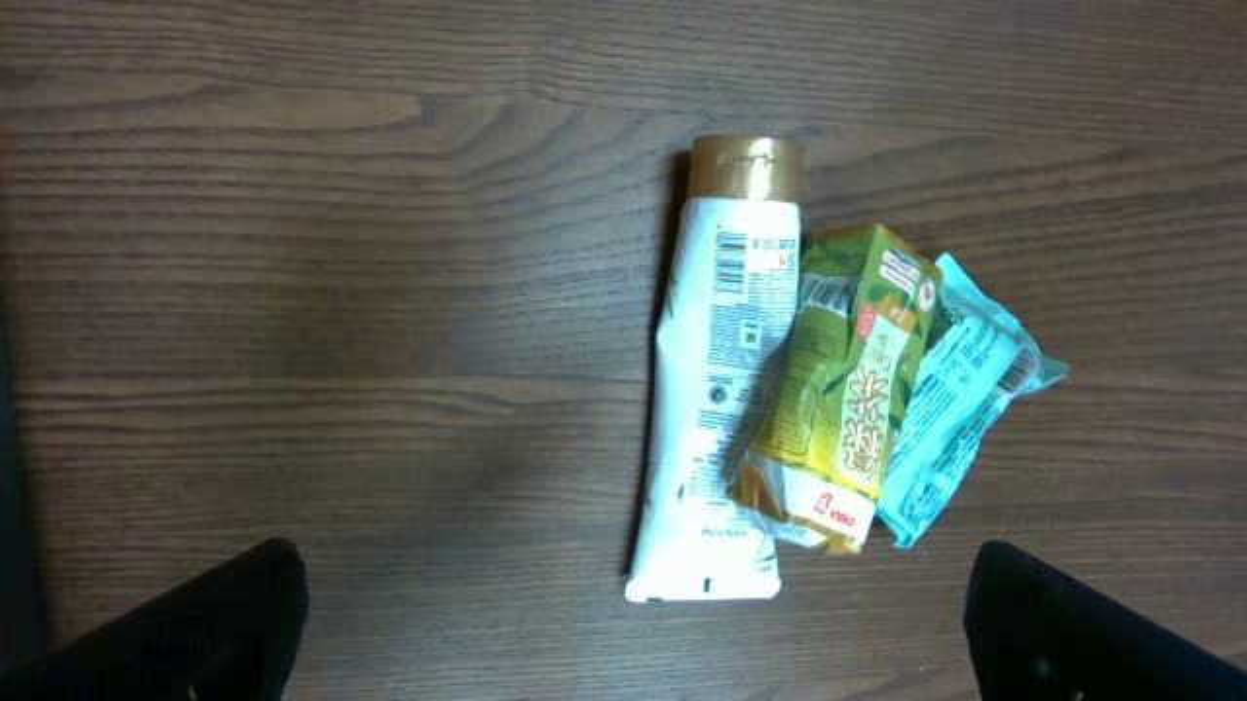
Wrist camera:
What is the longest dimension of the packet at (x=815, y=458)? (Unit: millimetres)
I'd put the packet at (x=815, y=458) at 131 millimetres.
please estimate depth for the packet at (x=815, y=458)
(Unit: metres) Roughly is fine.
Estimated at 0.24 metres.
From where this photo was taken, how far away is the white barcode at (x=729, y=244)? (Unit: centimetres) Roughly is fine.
Its depth is about 26 centimetres.
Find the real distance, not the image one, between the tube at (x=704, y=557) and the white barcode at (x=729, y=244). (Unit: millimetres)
The distance is about 140 millimetres.
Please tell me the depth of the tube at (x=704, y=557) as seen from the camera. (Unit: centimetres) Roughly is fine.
It's about 29 centimetres away.
